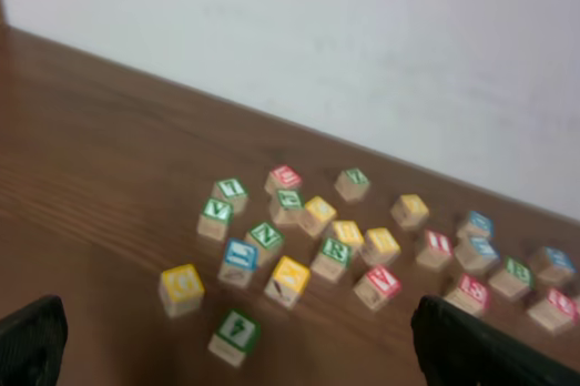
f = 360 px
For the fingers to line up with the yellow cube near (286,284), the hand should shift 4.7 cm right.
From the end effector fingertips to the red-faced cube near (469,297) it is 38.8 cm.
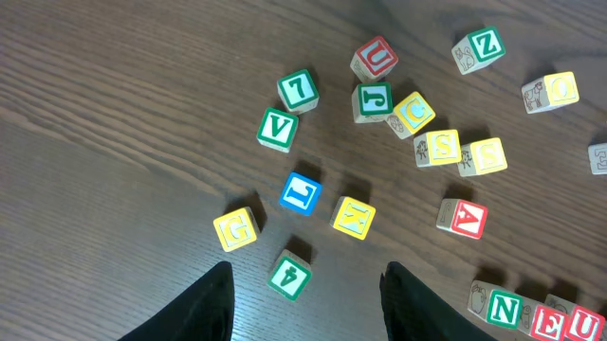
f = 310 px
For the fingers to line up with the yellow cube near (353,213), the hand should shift 4.2 cm right.
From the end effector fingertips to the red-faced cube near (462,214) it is 22.8 cm.
